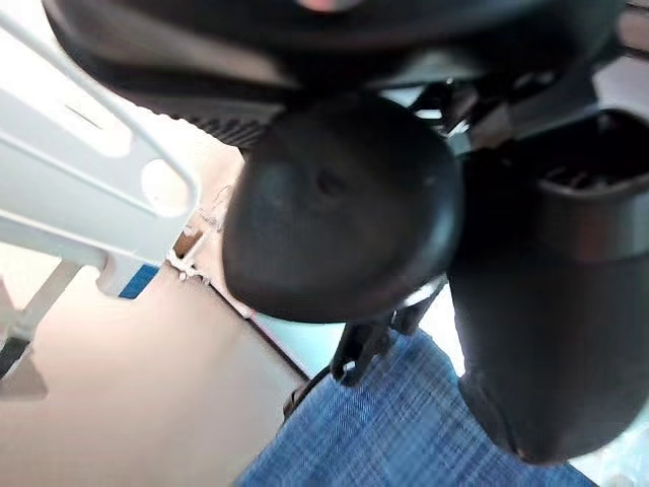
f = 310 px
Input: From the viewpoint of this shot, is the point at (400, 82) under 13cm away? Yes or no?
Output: yes
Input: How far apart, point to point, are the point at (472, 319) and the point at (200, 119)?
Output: approximately 7.0cm
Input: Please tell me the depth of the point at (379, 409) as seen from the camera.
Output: approximately 19.0cm
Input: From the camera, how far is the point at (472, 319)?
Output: approximately 6.8cm
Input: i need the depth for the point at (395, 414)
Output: approximately 18.5cm
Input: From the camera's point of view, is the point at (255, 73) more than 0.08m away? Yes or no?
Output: no
